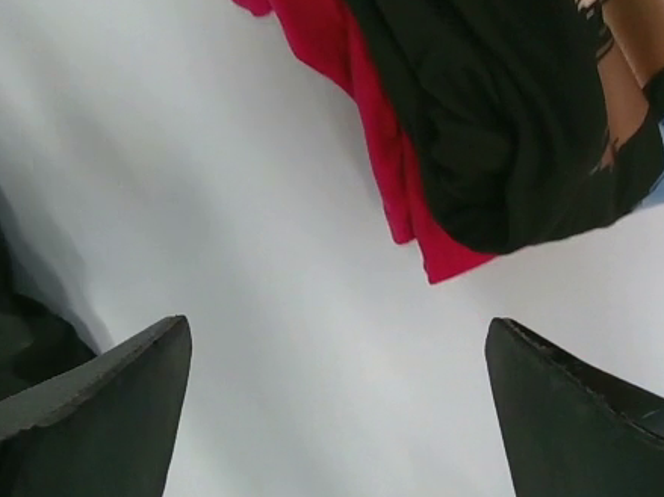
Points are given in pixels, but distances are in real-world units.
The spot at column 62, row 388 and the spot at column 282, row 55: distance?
approx. 27.1 centimetres
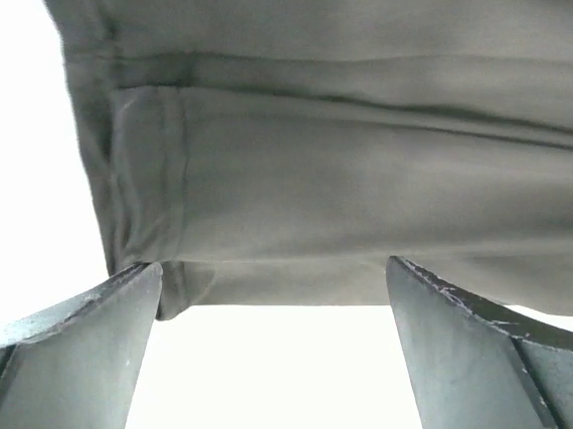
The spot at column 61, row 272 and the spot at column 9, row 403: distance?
approx. 13.3 centimetres
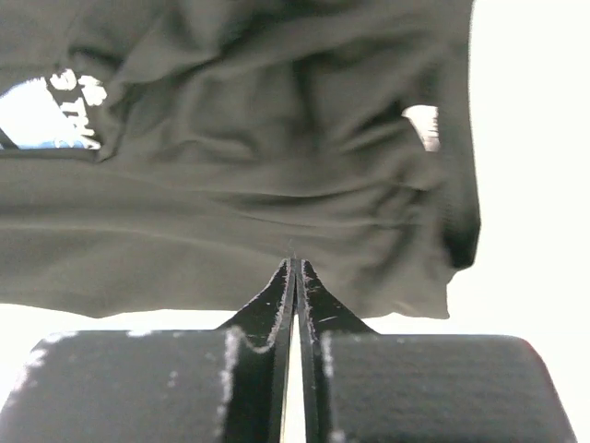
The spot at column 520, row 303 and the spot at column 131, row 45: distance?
approx. 26.5 centimetres
